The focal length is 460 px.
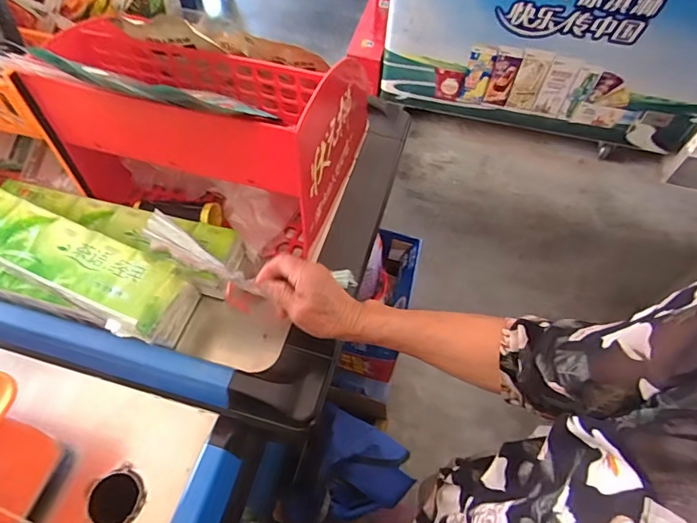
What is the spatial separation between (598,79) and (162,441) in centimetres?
177.8

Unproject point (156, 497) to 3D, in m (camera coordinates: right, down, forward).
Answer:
(-0.191, 0.234, 0.452)

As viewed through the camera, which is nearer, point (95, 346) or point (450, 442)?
point (95, 346)

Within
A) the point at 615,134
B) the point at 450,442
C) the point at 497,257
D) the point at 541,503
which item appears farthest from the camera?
the point at 615,134

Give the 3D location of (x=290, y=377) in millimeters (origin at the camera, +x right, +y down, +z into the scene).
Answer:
(-66, 134, 526)

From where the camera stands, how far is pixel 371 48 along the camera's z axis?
1870 millimetres

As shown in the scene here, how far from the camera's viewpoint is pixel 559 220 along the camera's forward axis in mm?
1735

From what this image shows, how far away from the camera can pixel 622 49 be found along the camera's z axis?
152.1cm

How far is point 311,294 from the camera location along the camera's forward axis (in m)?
0.464

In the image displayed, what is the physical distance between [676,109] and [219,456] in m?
1.908

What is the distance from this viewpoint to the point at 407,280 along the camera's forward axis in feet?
3.253

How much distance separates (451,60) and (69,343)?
1.605 m

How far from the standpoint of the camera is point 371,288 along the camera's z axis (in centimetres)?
98.0

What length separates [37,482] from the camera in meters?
0.430

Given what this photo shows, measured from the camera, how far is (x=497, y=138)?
6.133ft

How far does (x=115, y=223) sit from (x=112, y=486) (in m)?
0.304

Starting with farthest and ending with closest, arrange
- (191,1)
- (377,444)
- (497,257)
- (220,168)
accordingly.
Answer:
1. (191,1)
2. (497,257)
3. (377,444)
4. (220,168)

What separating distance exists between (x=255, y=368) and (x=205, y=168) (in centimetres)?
23.3

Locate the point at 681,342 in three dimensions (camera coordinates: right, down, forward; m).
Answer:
(0.168, 0.041, 0.231)

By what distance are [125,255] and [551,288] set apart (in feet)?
4.761

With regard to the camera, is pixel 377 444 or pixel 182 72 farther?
pixel 377 444

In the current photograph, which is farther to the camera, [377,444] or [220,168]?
[377,444]

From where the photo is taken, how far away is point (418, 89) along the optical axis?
182.6cm
